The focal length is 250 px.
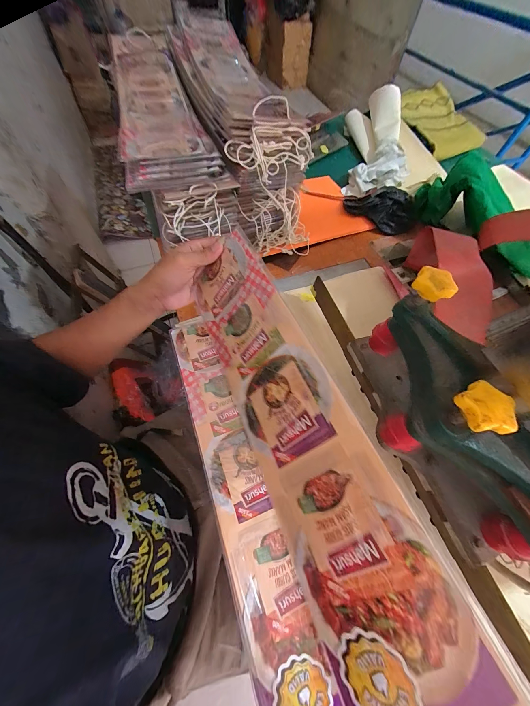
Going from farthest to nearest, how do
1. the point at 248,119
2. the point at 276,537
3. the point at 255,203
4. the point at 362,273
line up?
1. the point at 362,273
2. the point at 255,203
3. the point at 248,119
4. the point at 276,537

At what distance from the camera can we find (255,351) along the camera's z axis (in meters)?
0.307

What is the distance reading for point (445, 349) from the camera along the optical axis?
0.246 metres

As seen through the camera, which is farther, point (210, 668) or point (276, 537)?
point (210, 668)

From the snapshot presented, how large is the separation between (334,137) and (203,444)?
104.4 centimetres

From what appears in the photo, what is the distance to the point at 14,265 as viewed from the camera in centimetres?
76.9

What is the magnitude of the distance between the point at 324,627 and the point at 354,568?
0.059 metres

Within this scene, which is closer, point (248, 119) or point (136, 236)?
point (248, 119)

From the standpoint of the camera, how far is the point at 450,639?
0.511 ft

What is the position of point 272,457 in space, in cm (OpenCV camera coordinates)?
(0.8, 11.2, 27.0)

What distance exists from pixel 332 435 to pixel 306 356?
3.12 inches

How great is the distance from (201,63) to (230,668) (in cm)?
118.5

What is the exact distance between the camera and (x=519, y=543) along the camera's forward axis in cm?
22.6

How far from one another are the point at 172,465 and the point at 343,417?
1.341 ft

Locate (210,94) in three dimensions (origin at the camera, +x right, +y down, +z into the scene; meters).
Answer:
(-0.110, -0.525, 0.513)

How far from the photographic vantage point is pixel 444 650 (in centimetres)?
15.7

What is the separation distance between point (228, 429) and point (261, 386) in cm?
10.8

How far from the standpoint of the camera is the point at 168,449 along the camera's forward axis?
0.521m

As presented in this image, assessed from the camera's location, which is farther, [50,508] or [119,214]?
[119,214]

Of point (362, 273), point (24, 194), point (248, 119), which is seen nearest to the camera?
point (248, 119)

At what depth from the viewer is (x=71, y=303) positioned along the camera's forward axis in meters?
0.982

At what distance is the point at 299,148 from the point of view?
1.397ft

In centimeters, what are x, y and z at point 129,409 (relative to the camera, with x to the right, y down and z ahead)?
(-62.6, 26.2, 117.2)
